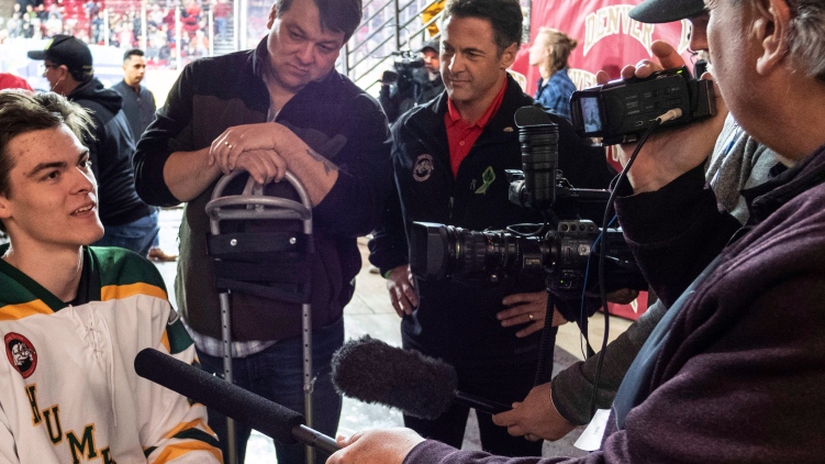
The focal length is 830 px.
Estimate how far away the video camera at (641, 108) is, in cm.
116.0
